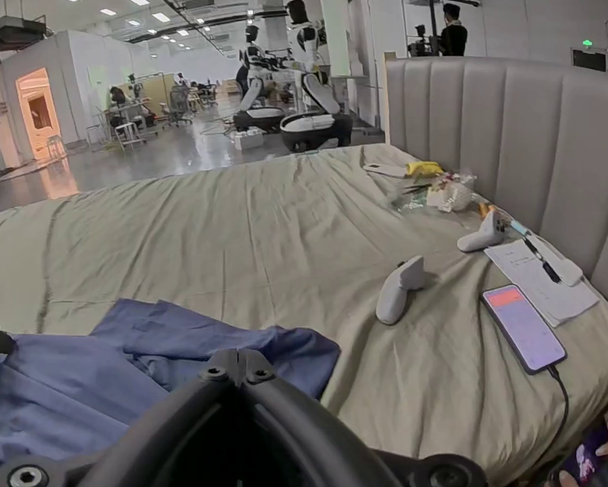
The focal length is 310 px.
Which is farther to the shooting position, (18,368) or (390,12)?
(390,12)

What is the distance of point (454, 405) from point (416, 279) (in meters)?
0.21

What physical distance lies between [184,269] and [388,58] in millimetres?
1086

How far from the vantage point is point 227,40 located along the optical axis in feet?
20.71

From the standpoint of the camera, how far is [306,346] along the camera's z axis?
363mm

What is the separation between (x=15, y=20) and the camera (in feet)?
10.33

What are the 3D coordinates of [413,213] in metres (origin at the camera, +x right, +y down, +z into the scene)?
(0.255, -0.065, 0.684)

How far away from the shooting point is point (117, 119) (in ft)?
17.52

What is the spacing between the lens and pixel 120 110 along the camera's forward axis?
206.40 inches

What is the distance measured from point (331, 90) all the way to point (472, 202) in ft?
8.84

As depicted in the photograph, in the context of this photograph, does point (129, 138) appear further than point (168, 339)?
Yes

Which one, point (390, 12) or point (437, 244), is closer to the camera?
point (437, 244)

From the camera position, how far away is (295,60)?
255.4 cm

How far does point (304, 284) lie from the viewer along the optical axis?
505mm

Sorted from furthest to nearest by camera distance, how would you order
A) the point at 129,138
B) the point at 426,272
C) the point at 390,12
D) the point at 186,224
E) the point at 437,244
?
the point at 129,138, the point at 390,12, the point at 186,224, the point at 437,244, the point at 426,272

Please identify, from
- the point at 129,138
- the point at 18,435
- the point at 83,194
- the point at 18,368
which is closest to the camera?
the point at 18,435

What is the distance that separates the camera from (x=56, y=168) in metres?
4.25

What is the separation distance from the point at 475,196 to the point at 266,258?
55.3cm

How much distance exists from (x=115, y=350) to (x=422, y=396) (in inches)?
16.16

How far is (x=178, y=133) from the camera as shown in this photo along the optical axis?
5321mm

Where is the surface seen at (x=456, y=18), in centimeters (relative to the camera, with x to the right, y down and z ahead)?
(233.6, -300.2, 323.0)

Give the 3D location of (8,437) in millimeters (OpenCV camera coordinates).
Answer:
(-341, 258, 201)

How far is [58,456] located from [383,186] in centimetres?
87.5
